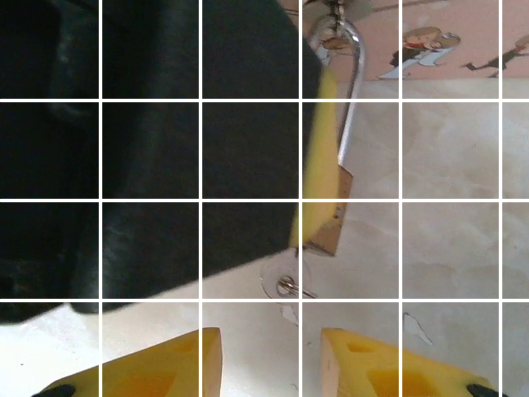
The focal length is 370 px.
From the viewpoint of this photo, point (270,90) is 6 centimetres away.
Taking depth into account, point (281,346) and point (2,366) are 11 centimetres apart.
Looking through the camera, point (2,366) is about 14 centimetres away.
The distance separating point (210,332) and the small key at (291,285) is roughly 7 centimetres.
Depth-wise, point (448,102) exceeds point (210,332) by 9 centimetres.
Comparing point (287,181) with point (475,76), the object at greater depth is point (475,76).
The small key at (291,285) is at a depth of 16 centimetres.
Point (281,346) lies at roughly 15 centimetres from the camera.
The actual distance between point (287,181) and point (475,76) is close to 16 centimetres.
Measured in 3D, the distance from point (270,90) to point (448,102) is 14 centimetres.
